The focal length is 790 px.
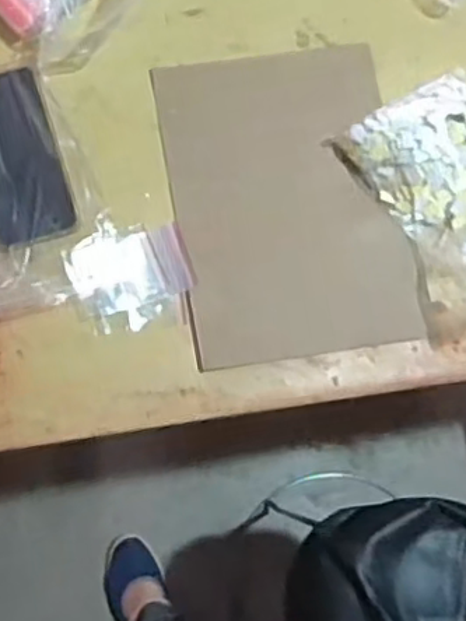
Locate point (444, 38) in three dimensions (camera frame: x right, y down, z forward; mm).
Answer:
(197, -258, 762)

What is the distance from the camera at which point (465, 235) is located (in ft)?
2.37

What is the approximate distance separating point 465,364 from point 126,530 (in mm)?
823

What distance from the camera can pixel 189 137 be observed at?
28.12 inches

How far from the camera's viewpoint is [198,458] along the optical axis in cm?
140.1

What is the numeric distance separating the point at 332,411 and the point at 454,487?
242 millimetres

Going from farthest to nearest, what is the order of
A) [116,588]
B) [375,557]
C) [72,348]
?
1. [116,588]
2. [375,557]
3. [72,348]

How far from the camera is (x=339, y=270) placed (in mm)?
710

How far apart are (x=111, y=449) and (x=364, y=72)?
2.728 ft

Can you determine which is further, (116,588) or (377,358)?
(116,588)

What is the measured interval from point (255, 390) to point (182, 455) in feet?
2.48

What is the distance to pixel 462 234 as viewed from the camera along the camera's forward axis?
0.72 meters

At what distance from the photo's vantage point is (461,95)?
714 millimetres

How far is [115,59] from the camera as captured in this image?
711 mm

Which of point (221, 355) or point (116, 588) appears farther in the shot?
point (116, 588)

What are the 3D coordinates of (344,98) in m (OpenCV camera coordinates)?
(0.103, -0.197, 0.741)

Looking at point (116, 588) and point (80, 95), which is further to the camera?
point (116, 588)

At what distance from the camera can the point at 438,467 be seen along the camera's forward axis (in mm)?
1460

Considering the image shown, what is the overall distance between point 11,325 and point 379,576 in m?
0.52

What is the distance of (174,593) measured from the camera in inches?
52.71

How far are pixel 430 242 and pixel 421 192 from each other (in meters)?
0.04

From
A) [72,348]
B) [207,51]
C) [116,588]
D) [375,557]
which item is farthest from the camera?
[116,588]

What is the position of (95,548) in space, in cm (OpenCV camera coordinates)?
(-23.4, 40.3, 134.5)
